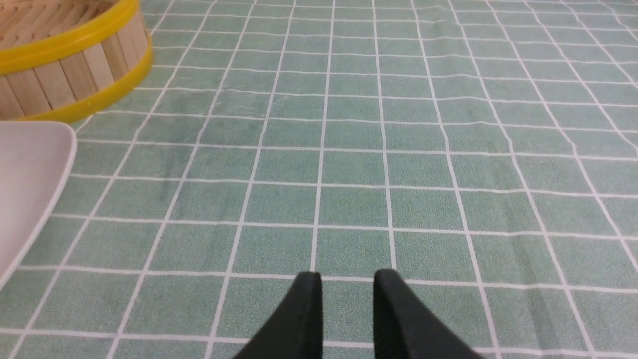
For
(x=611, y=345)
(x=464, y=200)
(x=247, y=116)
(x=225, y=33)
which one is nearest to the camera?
(x=611, y=345)

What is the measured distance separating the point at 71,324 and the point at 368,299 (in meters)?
0.158

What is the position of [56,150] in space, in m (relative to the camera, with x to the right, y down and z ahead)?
(-0.187, -0.026, 0.312)

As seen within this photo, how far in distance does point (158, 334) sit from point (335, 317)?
0.092 meters

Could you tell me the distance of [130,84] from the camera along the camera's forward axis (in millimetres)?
408

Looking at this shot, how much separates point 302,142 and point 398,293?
265mm

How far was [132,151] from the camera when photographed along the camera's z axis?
0.346 m

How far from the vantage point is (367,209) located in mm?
301

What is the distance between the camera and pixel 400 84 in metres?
0.423

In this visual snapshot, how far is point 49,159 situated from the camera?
312mm

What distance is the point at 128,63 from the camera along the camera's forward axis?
0.401 metres

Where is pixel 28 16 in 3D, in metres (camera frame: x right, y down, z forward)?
(-0.307, -0.175, 0.462)

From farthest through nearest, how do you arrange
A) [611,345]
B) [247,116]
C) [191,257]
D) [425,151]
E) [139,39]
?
[139,39]
[247,116]
[425,151]
[191,257]
[611,345]

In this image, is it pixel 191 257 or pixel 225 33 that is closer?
pixel 191 257

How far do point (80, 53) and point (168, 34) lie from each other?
16.0 cm

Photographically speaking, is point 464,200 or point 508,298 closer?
point 508,298

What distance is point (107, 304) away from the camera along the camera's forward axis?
0.247m

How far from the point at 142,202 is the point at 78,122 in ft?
0.408

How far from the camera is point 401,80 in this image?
1.402 ft

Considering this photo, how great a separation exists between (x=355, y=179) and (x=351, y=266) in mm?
77

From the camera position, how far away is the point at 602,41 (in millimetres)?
488

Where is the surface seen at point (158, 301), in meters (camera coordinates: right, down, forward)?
(-0.093, 0.062, 0.248)

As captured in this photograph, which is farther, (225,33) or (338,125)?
(225,33)
